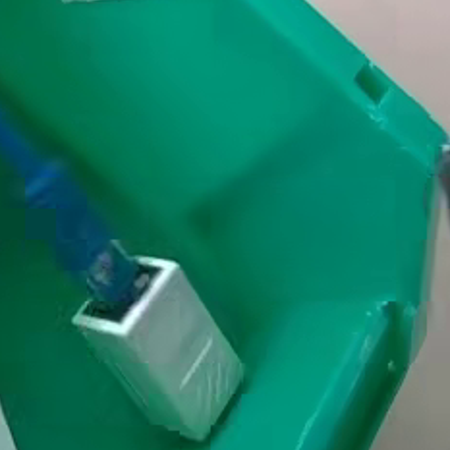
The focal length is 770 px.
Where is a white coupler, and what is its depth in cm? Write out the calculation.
Position in the image: (161, 348)
Opposite edges: (122, 386), (211, 314)
Apparent size = sqrt((211 - 122)**2 + (386 - 314)**2) = 114 px
Actual size ~ 2.6 cm
Distance = focal length * actual size / apparent size = 770 * 2.6 / 114 = 17.6 cm
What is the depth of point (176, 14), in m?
0.150
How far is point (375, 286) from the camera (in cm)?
16.0
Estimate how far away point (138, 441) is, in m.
0.175
